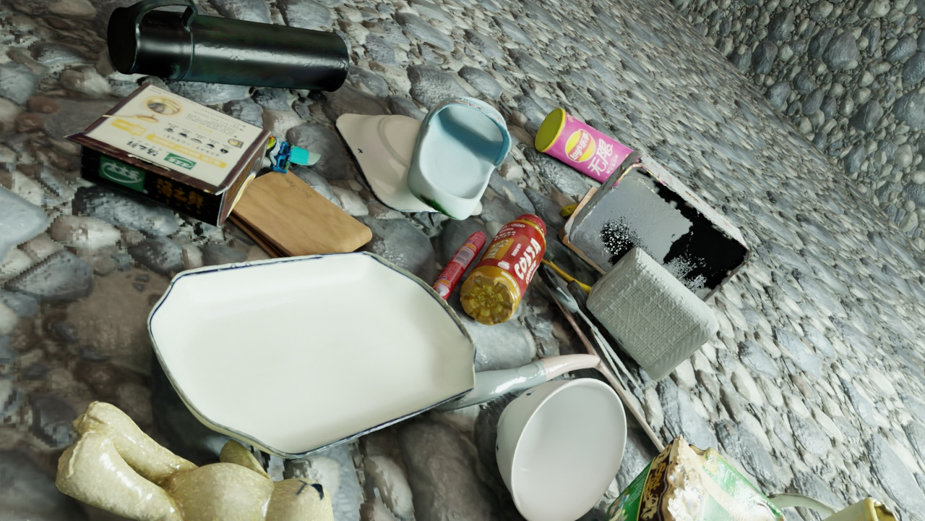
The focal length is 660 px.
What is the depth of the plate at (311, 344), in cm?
49.4
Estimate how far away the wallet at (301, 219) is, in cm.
59.7
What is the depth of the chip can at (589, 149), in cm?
103.9
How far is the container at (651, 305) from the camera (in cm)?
73.1
